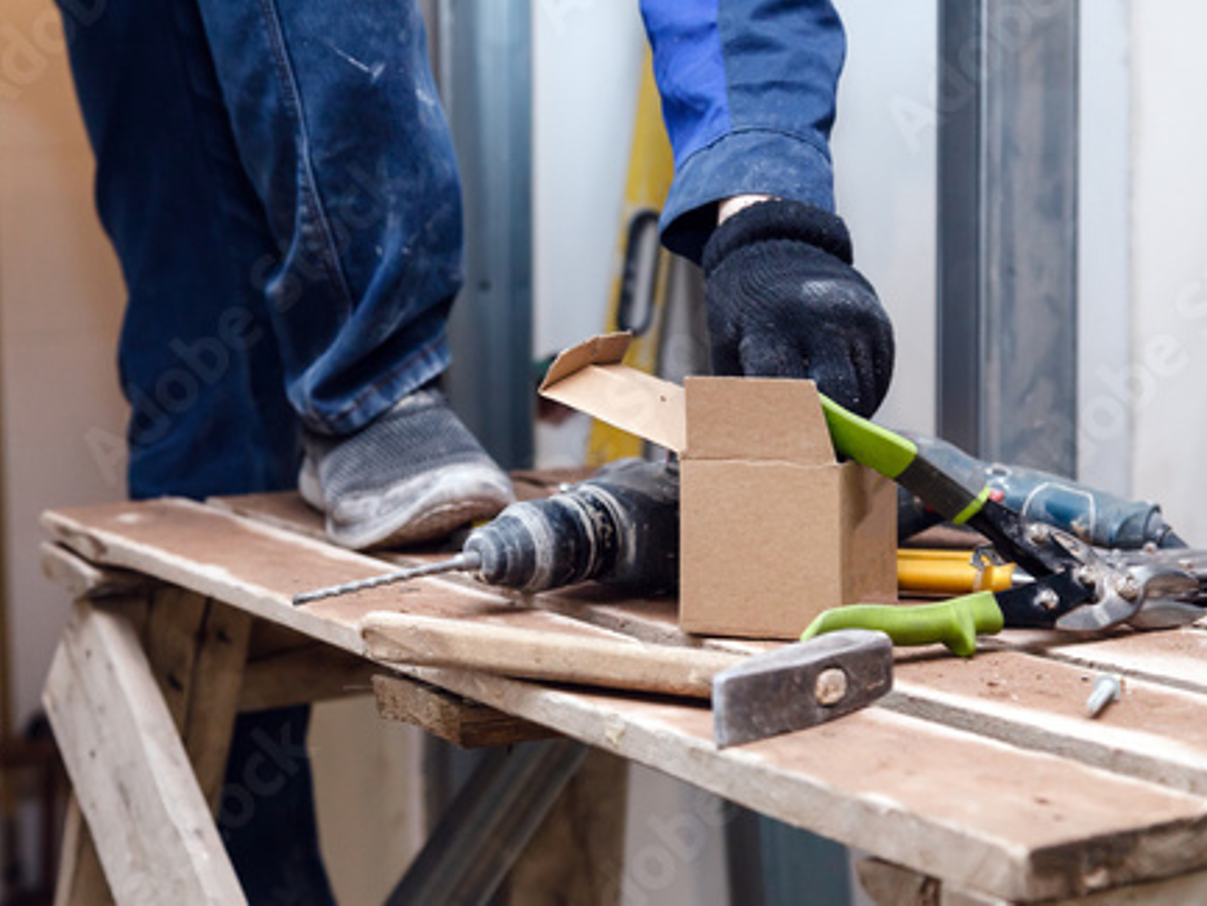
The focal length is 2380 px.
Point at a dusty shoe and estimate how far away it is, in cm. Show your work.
Pixel: (402, 478)
Edge pixels: (299, 489), (497, 466)
Apparent size = √((497 − 299)² + (489 − 466)²) = 199 px
Real size ≈ 14.1 cm
Distance from the camera = focal length × real size ÷ apparent size = 2380 × 14.1 ÷ 199 = 168.6 cm
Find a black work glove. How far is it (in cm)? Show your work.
Pixel: (795, 305)
Edge pixels: (723, 224), (882, 400)
Apparent size = √((882 − 723)² + (400 − 224)²) = 237 px
Real size ≈ 13.9 cm
Distance from the camera = focal length × real size ÷ apparent size = 2380 × 13.9 ÷ 237 = 139.6 cm
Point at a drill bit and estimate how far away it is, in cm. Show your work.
Pixel: (394, 578)
Edge pixels: (294, 600), (480, 558)
Apparent size = √((480 − 294)² + (600 − 558)²) = 191 px
Real size ≈ 11.3 cm
Distance from the camera = focal length × real size ÷ apparent size = 2380 × 11.3 ÷ 191 = 140.8 cm
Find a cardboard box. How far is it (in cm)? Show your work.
Pixel: (748, 492)
Edge pixels: (589, 341), (893, 600)
Apparent size = √((893 − 589)² + (600 − 341)²) = 399 px
Real size ≈ 21.9 cm
Distance from the camera = focal length × real size ÷ apparent size = 2380 × 21.9 ÷ 399 = 130.6 cm
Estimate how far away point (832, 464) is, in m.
1.283
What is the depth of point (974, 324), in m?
2.044
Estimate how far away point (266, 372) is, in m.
2.165
